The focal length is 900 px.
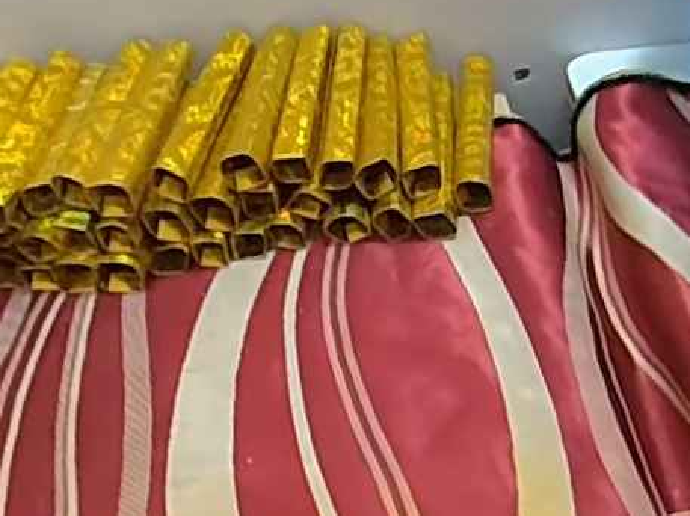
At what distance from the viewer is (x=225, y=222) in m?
0.449

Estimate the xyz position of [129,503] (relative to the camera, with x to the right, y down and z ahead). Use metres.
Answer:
(-0.082, 0.093, 0.354)

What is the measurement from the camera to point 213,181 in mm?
444

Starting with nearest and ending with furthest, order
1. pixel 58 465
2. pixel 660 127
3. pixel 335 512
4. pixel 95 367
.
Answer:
pixel 335 512 < pixel 58 465 < pixel 95 367 < pixel 660 127

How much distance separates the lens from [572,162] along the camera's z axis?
1.703ft

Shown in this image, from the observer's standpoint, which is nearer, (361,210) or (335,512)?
(335,512)

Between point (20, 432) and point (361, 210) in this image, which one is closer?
point (20, 432)

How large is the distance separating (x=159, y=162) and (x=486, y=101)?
18.7cm

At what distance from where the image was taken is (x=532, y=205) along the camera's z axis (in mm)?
471

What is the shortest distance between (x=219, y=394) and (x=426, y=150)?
0.506ft

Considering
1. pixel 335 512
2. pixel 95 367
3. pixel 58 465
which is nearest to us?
pixel 335 512

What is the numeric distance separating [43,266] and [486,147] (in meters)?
0.233

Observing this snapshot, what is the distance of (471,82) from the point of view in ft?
1.715

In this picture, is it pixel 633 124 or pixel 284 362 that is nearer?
pixel 284 362

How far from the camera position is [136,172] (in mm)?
427

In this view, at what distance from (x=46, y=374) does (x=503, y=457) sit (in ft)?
0.686

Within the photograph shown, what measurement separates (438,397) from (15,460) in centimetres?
17.5

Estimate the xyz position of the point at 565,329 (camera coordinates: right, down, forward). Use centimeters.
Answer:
(9.6, 3.1, 39.1)

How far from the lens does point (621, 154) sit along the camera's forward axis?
0.466 m

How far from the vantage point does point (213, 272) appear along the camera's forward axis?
0.455 meters

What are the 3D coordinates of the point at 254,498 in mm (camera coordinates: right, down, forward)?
(-34, 91, 348)

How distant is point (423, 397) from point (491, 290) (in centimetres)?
6.8

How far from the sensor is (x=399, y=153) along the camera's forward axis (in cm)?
44.6
